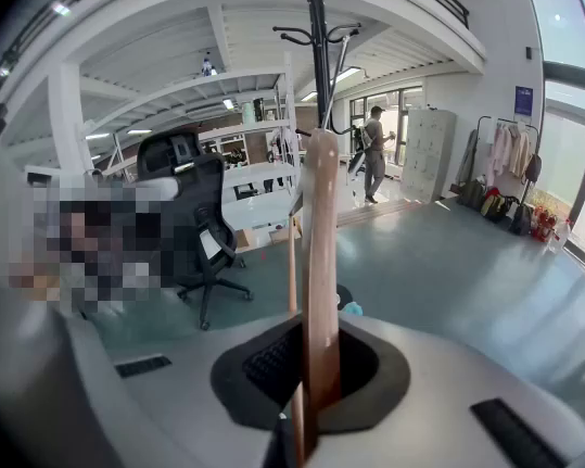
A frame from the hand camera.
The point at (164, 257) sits 0.81 m from the camera.
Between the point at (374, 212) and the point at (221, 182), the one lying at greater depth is the point at (374, 212).
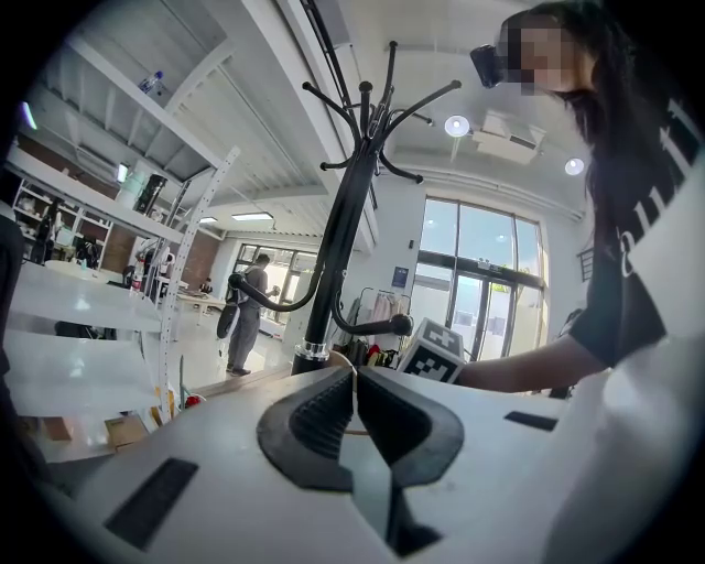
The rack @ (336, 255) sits 0.24 m from the camera.
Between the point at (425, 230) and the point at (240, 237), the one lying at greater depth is the point at (240, 237).
